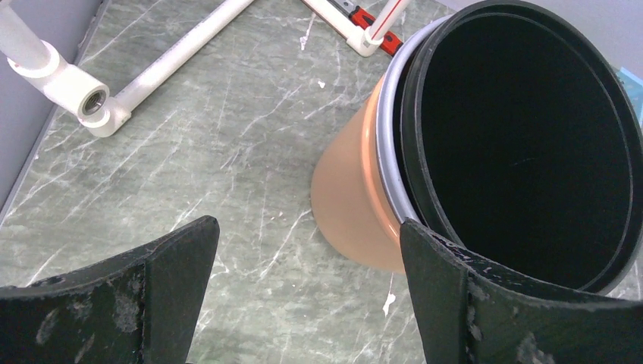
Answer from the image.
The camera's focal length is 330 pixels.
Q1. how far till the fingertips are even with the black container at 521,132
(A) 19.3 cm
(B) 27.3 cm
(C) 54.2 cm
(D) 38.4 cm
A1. (A)

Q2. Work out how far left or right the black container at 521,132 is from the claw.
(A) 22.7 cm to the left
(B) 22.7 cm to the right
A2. (B)

